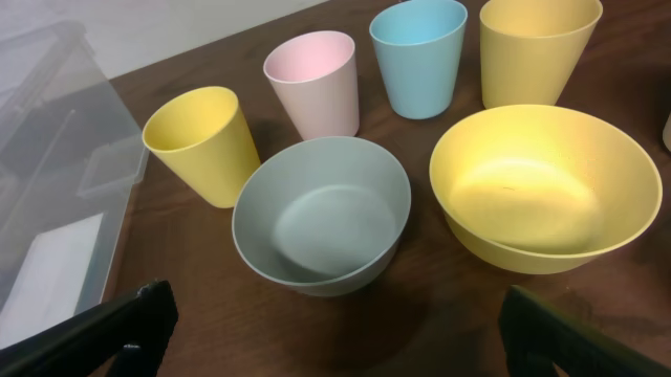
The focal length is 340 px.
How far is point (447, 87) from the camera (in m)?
0.288
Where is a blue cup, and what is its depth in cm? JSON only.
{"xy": [417, 26], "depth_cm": 30.1}
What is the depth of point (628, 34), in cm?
32.8
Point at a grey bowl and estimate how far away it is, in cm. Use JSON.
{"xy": [322, 207], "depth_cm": 27.4}
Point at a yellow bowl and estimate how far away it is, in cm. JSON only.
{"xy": [546, 182], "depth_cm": 24.2}
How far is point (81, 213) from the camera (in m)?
0.278
